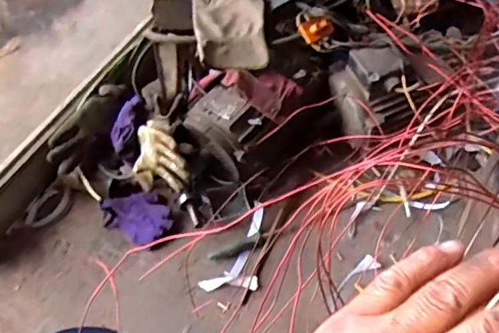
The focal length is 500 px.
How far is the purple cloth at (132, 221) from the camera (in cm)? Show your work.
Edges: (103, 218), (172, 219)
Real size: about 12.9 cm
Apparent size = sqrt((172 - 103)^2 + (219 - 218)^2) = 69 px
Distance = focal length * real size / apparent size = 500 * 12.9 / 69 = 93.5 cm
